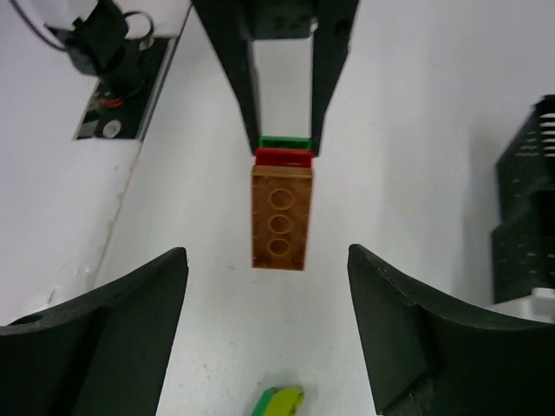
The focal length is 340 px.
In image terms, the vertical direction the green brick at (299, 143) must move to reach the yellow-green lego at (278, 402) is down.
The correct sideways move for the gripper to avoid the green brick at (299, 143) is to the left.
the green brick at (299, 143) is the destination; in depth from the camera, the yellow-green lego at (278, 402) goes closer
